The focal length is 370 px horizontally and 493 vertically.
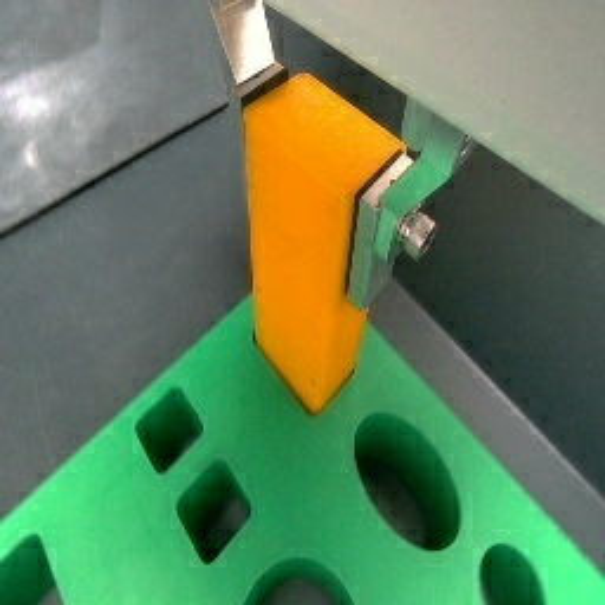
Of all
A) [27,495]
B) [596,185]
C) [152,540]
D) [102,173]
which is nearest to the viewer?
[596,185]

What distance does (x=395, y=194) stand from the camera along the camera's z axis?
0.105 metres

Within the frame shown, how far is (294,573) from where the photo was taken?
0.181 metres

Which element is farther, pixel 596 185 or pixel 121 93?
pixel 121 93

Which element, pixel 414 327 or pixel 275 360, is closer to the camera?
pixel 275 360

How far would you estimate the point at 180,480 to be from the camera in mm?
174

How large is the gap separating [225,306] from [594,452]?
0.252 meters

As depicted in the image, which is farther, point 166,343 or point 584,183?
point 166,343

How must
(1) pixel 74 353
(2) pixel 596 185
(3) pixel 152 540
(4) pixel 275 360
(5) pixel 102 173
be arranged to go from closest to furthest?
(2) pixel 596 185 → (3) pixel 152 540 → (4) pixel 275 360 → (1) pixel 74 353 → (5) pixel 102 173

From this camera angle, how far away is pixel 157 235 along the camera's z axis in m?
0.317

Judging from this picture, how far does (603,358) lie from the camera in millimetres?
208

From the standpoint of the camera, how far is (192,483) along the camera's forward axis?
0.174 m

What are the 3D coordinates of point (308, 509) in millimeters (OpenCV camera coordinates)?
(6, 72, 169)

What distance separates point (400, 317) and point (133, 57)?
31.3cm

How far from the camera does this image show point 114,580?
0.155m

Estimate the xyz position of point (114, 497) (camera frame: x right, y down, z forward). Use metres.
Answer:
(-0.084, 0.068, 0.171)

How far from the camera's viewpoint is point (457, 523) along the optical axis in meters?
0.171

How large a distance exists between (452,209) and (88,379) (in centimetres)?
26.5

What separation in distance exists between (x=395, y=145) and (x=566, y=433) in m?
0.205

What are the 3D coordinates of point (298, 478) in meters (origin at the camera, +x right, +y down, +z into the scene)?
(0.002, 0.063, 0.176)

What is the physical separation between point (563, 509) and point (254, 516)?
18.7 centimetres

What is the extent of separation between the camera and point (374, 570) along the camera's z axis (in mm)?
158
